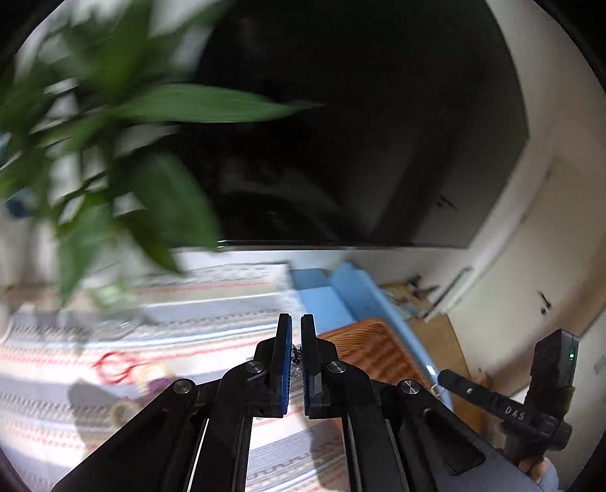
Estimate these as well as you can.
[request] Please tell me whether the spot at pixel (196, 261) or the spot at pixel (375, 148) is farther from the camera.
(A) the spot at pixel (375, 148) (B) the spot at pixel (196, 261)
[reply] B
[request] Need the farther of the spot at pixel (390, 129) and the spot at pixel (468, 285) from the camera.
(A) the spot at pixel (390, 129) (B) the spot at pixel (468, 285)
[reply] B
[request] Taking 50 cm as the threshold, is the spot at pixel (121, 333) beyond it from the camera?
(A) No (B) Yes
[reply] A
